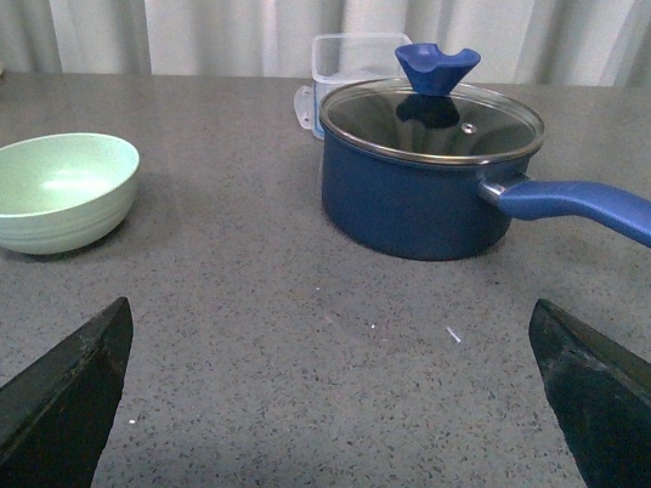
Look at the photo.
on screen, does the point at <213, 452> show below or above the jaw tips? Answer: In the camera image, the point at <213, 452> is below the jaw tips.
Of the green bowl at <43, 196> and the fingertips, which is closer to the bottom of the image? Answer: The fingertips are nearer the bottom of the image than the green bowl at <43, 196>.
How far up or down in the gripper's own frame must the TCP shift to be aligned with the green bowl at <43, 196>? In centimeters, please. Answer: In the gripper's frame, the vertical correction needed to align with the green bowl at <43, 196> is 13.7 centimeters down.
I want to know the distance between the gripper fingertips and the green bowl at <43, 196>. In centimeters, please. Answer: The fingertips are 39.1 centimeters from the green bowl at <43, 196>.
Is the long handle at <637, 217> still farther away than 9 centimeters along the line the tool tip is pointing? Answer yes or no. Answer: Yes.
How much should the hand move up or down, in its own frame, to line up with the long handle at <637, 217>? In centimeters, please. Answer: The up/down move of the end effector in its own frame that lines it up with the long handle at <637, 217> is 6.1 centimeters down.
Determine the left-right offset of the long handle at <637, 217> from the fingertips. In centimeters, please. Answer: Maybe 17.4 centimeters to the right.
